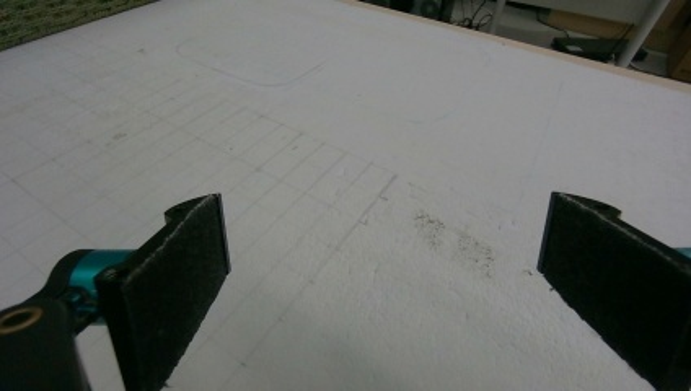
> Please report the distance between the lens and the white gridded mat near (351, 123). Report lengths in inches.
11 in
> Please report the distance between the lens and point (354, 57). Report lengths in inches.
14 in
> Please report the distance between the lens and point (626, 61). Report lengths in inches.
60 in
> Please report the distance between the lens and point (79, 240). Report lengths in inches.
7 in
